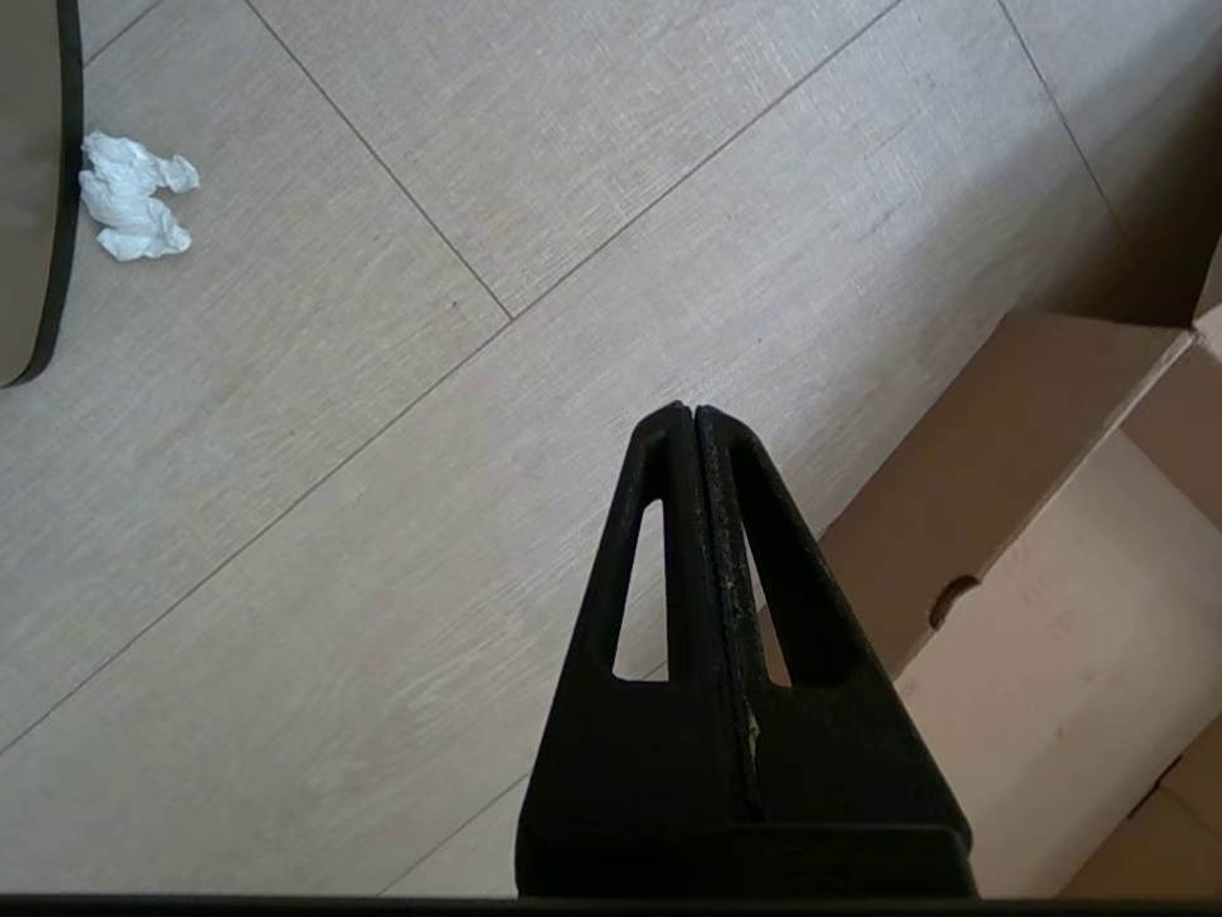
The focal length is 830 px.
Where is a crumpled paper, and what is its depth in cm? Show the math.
Location: (131, 196)
Opposite edges: (128, 261), (143, 145)
Apparent span = √((143 - 128)² + (261 - 145)²) = 117 px
Actual span ≈ 5.6 cm
Depth = focal length · actual span / apparent span = 830 · 5.6 / 117 = 39.7 cm
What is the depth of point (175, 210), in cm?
41.1
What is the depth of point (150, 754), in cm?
47.8
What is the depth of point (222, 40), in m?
0.395
